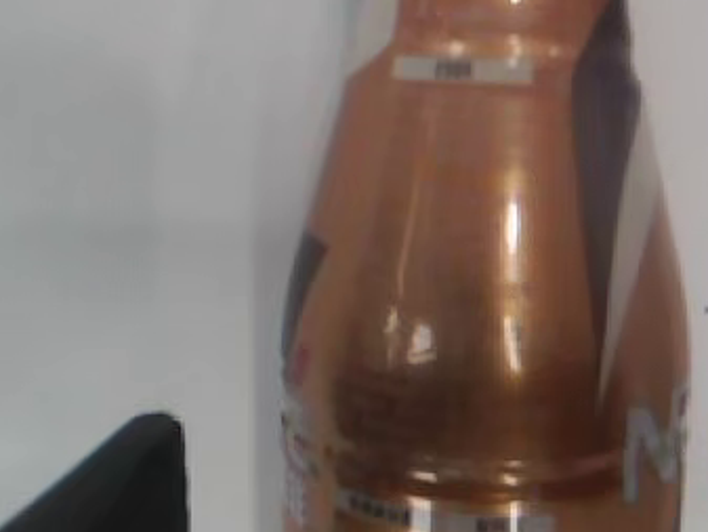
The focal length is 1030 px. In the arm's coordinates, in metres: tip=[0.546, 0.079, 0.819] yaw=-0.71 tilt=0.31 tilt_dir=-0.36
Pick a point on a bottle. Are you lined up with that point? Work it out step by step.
Bottle: pixel (486, 343)
Spot straight below the gripper: (457, 485)
Offset right in the image ≈ 0.003 m
Offset up in the image ≈ 0.017 m
Image right, in the arm's axes = (cos(yaw), sin(yaw)) = (cos(-0.71), sin(-0.71)) = (0.758, -0.652)
Image up, in the arm's axes = (-sin(yaw), cos(yaw)) = (0.652, 0.758)
Move = offset right × image right + offset up × image up = 0.003 × (0.758, -0.652) + 0.017 × (0.652, 0.758) = (0.013, 0.011) m
Target = tip + move = (0.546, 0.079) + (0.013, 0.011) = (0.559, 0.090) m
Length of the move = √(0.013² + 0.011²) = 0.017 m
Lined up (within 0.02 m)? 0.017 < 0.02, so yes
